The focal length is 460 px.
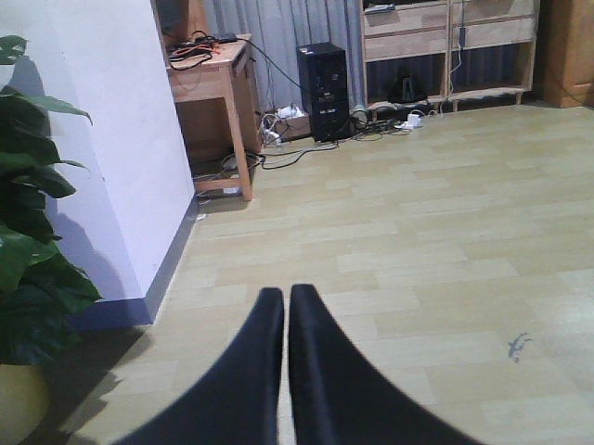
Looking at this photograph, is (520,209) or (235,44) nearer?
(520,209)

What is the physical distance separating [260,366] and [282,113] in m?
3.254

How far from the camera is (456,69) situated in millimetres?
3486

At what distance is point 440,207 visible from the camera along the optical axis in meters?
2.091

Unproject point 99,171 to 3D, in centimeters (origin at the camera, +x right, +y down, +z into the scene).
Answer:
(-54.0, -9.3, 134.6)

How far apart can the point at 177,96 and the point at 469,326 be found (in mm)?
1584

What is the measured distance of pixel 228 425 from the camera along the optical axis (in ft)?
0.205

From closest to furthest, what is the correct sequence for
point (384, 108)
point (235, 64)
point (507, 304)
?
point (507, 304) < point (235, 64) < point (384, 108)

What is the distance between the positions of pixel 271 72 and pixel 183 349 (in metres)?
2.641

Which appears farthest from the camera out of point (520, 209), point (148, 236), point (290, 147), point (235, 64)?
point (290, 147)

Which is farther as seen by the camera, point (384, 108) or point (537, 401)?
point (384, 108)

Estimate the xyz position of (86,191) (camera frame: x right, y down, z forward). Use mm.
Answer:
(-587, -37, 1369)

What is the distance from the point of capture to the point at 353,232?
197.6 centimetres

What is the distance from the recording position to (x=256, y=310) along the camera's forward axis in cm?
10.0

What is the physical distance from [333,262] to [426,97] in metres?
2.033

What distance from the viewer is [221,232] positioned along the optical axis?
213.0cm

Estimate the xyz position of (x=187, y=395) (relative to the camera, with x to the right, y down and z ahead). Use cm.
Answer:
(-1.5, 3.0, 7.2)

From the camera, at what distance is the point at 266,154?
3.053 metres

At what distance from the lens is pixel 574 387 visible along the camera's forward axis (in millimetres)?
1143

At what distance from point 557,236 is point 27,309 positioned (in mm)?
1764

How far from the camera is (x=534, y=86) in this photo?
3.434 m

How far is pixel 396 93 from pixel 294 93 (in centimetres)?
81.8
